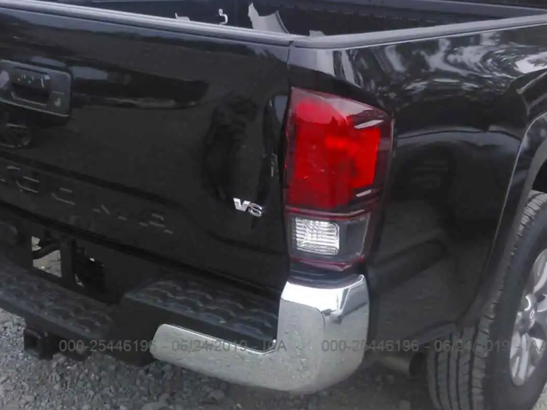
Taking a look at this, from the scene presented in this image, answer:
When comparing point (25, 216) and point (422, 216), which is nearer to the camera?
point (422, 216)

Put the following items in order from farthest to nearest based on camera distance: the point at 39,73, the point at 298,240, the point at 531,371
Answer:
1. the point at 531,371
2. the point at 39,73
3. the point at 298,240

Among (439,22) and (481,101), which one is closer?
(481,101)

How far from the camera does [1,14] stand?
8.21ft

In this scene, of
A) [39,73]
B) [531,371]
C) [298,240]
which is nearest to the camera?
[298,240]

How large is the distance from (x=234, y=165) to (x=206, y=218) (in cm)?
19

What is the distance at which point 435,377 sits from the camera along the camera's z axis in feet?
9.13

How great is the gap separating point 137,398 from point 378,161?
5.29ft

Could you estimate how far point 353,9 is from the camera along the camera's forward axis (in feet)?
11.8

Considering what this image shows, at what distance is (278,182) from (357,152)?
0.22m

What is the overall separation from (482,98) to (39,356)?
1.66 metres

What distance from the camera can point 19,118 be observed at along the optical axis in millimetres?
2554

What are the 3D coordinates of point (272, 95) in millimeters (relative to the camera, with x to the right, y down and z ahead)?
(-2, -276, 2013)

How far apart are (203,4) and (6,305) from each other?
1.90 metres

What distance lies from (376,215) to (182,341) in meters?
0.63

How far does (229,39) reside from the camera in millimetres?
2056

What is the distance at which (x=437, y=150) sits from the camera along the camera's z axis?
88.4 inches

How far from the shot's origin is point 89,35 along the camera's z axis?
2289 millimetres

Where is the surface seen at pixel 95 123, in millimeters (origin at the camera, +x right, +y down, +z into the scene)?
(-514, -238, 2355)

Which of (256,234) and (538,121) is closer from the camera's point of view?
(256,234)

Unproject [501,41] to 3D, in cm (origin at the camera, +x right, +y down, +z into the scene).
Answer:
(73, -52, 251)

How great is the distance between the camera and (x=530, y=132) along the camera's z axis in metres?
2.54

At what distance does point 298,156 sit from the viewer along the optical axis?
200 cm
